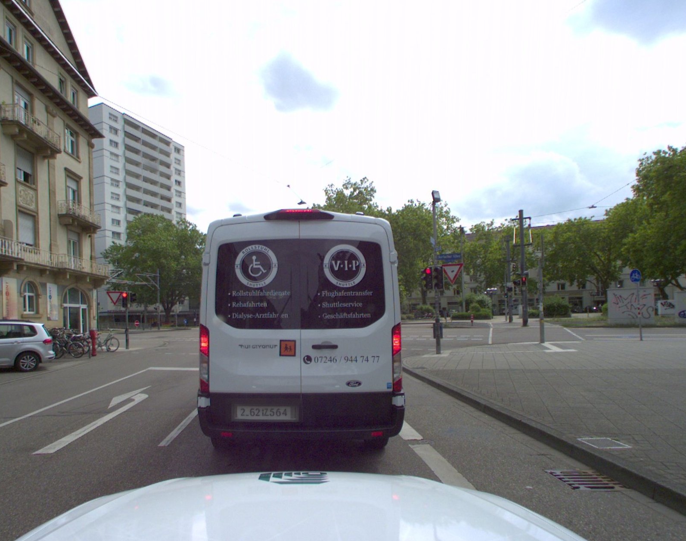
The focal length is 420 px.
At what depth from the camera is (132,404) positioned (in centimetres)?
693

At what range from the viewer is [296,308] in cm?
398

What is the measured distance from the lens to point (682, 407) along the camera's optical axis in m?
5.99

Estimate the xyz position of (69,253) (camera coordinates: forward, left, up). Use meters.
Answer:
(26.27, 18.64, 1.17)

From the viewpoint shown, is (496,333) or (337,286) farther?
(496,333)

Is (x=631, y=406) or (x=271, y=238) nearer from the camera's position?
(x=271, y=238)

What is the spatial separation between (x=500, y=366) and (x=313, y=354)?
26.0ft

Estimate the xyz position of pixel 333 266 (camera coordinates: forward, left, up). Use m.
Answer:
(3.96, 0.13, 0.03)

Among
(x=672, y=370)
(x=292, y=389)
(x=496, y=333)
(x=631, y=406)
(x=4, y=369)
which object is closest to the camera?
(x=292, y=389)

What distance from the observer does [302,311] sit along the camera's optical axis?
3.86 m

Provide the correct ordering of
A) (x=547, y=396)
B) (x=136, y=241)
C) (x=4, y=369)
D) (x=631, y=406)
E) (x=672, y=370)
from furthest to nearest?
1. (x=136, y=241)
2. (x=4, y=369)
3. (x=672, y=370)
4. (x=547, y=396)
5. (x=631, y=406)

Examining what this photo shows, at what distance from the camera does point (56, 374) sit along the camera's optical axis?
11817 millimetres

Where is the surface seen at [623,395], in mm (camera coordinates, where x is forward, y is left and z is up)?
(6795, -4138, -1909)

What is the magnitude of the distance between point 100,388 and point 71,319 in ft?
79.0

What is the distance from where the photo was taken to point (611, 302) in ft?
86.6

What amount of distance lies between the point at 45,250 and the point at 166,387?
20366 mm

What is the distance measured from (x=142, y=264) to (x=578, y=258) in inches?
2956

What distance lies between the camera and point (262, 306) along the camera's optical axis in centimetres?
383

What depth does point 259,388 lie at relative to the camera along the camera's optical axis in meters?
3.68

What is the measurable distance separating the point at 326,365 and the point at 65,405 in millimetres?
6227

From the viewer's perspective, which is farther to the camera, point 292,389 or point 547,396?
point 547,396

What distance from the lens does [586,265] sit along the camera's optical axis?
75764 mm

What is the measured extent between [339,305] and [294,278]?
0.50m
